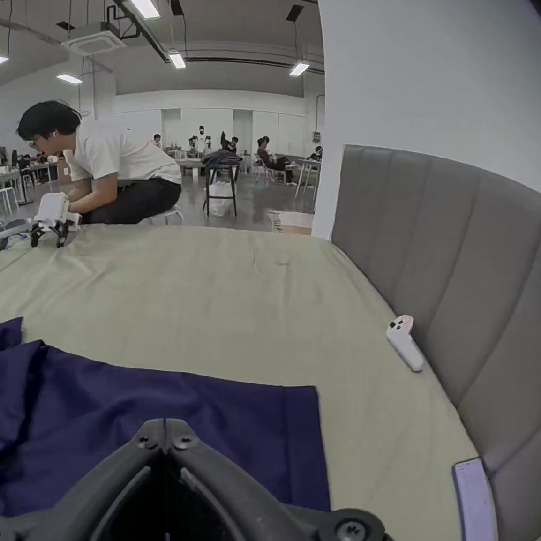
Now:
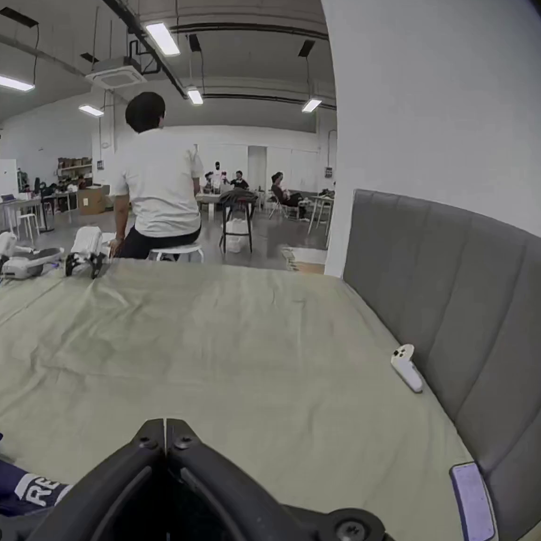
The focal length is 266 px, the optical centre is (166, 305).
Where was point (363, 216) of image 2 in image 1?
[353, 173]
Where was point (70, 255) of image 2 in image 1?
[35, 224]
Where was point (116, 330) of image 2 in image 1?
[74, 302]
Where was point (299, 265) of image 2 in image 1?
[285, 228]
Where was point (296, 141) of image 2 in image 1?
[283, 105]
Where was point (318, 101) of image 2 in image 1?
[306, 65]
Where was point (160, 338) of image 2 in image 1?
[122, 308]
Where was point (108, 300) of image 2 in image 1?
[70, 270]
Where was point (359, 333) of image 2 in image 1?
[351, 299]
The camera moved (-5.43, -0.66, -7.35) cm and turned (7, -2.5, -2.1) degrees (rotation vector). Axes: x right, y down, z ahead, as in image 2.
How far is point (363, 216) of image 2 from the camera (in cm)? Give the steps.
Same point in image 1: (353, 173)
Lens distortion: too large to triangulate
Estimated depth ≈ 76.8 cm
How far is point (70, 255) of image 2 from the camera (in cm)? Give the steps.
Same point in image 1: (35, 224)
Lens distortion: too large to triangulate
Estimated depth ≈ 102.6 cm
